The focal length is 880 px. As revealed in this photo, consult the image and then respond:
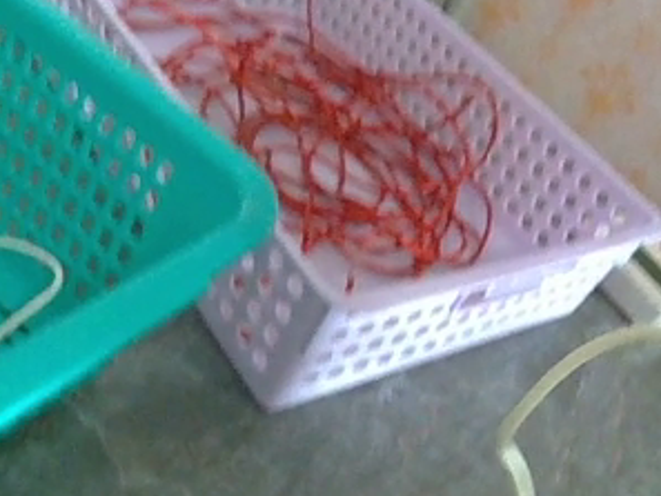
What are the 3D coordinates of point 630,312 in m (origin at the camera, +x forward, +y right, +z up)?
(0.552, 0.190, -0.041)

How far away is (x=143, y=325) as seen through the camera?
249 mm

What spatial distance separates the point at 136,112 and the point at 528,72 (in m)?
0.56

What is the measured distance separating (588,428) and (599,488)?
0.04 m

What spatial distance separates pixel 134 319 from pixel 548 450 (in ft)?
0.86

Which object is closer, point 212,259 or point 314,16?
point 212,259

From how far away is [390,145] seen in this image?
581 millimetres

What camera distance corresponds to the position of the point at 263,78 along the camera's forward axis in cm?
57.9

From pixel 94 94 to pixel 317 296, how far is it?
0.12m

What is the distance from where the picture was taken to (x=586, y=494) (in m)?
0.42

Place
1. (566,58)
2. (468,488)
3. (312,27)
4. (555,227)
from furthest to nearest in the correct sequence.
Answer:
(566,58)
(312,27)
(555,227)
(468,488)

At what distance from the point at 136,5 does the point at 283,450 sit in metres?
0.34

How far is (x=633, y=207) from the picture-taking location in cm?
49.3

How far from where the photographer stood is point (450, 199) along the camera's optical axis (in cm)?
54.6

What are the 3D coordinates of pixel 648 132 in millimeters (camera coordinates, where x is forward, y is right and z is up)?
(739, 270, 98)

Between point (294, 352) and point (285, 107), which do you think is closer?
point (294, 352)

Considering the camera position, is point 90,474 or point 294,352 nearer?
point 90,474

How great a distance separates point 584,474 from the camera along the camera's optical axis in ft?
1.42

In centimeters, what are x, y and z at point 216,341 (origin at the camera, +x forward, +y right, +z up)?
(39.6, -5.1, -4.2)

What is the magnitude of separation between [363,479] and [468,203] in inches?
9.30

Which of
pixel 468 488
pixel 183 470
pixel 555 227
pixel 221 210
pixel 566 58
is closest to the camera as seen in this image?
pixel 221 210

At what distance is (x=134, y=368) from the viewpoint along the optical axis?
370 mm

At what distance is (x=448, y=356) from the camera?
458 mm
